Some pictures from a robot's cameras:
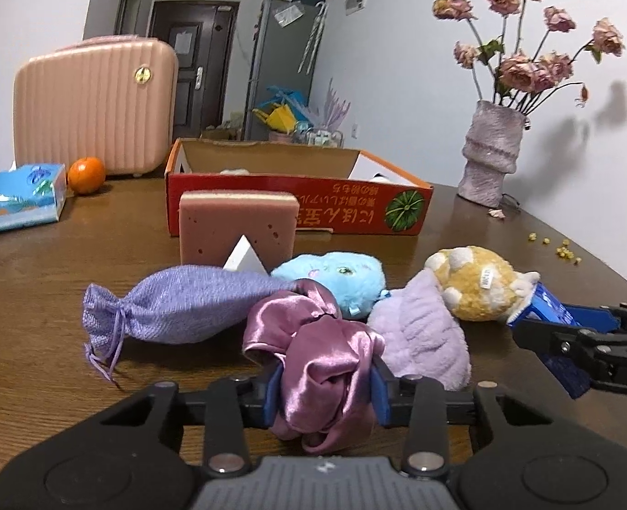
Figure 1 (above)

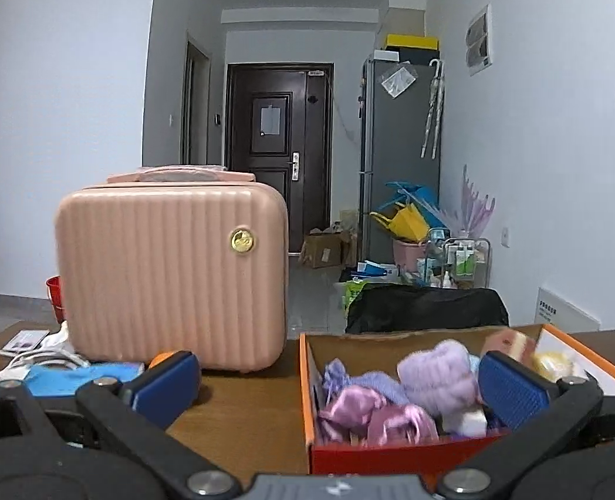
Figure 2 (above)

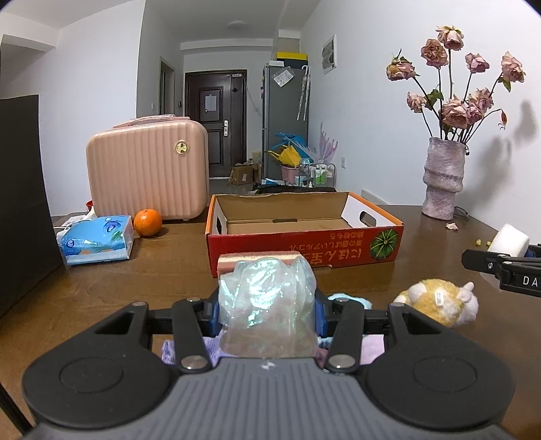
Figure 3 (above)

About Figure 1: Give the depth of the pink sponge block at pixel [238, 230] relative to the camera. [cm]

27.4 cm

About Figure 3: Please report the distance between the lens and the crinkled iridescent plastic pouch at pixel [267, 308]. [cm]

11.3 cm

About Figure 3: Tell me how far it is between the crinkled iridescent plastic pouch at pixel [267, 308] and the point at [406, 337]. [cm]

6.4 cm

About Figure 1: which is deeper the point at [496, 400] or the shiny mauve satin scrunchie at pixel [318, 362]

the shiny mauve satin scrunchie at pixel [318, 362]

